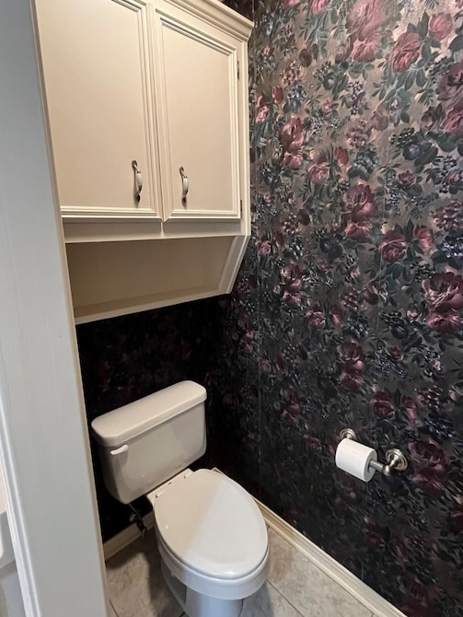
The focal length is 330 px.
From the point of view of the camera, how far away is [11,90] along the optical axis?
0.47m

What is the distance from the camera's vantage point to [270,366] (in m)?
1.50

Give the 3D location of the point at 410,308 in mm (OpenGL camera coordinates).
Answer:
(557, 1, -1040)

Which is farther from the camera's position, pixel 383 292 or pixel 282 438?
pixel 282 438

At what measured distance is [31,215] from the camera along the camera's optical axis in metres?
0.52

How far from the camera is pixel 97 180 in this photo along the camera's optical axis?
1.00m

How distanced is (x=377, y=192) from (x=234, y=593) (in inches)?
54.0

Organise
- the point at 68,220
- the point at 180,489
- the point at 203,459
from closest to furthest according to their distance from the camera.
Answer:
the point at 68,220 → the point at 180,489 → the point at 203,459

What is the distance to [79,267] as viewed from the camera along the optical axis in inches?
50.0

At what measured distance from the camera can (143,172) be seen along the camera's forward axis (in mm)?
1082

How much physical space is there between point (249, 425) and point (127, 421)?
0.62 meters

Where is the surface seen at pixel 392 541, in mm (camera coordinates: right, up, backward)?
(586, -847, -1260)

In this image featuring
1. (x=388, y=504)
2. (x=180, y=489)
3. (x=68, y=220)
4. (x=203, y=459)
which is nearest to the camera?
(x=68, y=220)

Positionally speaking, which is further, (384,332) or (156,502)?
(156,502)

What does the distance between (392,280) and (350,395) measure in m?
0.46

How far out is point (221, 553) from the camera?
3.90ft

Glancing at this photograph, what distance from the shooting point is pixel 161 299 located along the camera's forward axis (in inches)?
57.9

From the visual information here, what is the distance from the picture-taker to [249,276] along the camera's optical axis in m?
1.48

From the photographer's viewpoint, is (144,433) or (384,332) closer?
(384,332)

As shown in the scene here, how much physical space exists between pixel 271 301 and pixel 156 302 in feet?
1.64

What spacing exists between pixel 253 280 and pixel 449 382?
2.62 feet

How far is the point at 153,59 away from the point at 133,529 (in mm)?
2017

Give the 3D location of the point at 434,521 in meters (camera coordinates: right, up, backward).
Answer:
(0.66, -0.69, -1.13)
